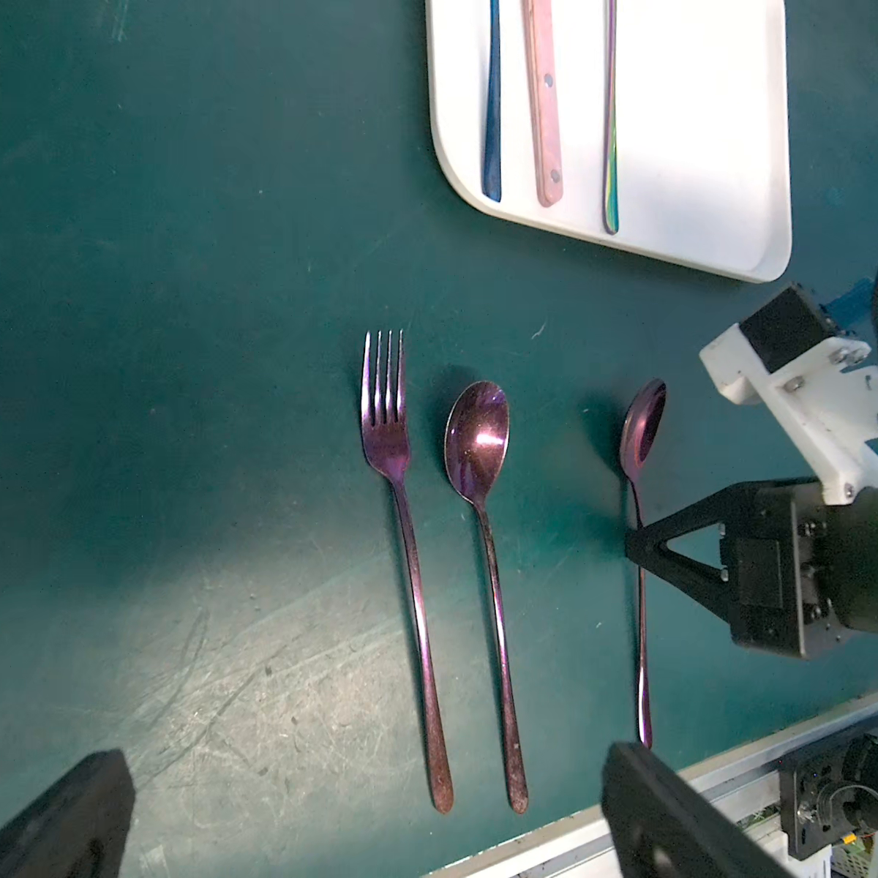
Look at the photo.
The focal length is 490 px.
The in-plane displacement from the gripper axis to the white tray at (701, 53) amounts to 220 mm to the right and 166 mm up.
